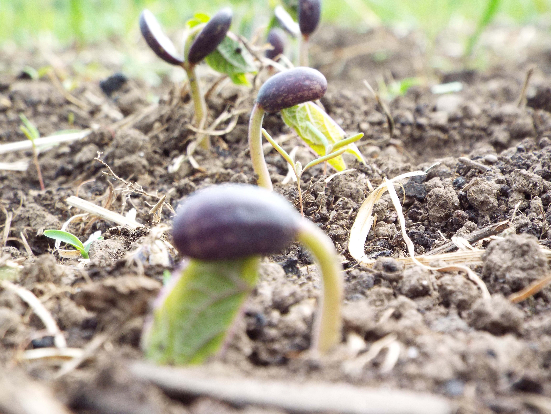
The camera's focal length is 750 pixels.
Question: With the gripper opened to 3 cm, will the seedling leaf pair near (199, 309) fit between the fingers?
Answer: yes

Question: With the gripper opened to 3.8 cm, will the small green weed sprout near (297, 165) fit between the fingers?
Answer: yes

Question: With the gripper opened to 2.5 cm, will the dirt crumb near (514, 261) fit between the fingers?
Answer: yes

Question: How long is the seedling leaf pair near (199, 309) please (centimetres)?
Answer: 2.2 cm

Question: Of the dirt crumb near (514, 261) and the dry straw piece near (369, 219), which has the smaller depth?
Answer: the dirt crumb

Question: Does the small green weed sprout near (297, 165) or the seedling leaf pair near (199, 309) sit farther from the camera?
Answer: the small green weed sprout

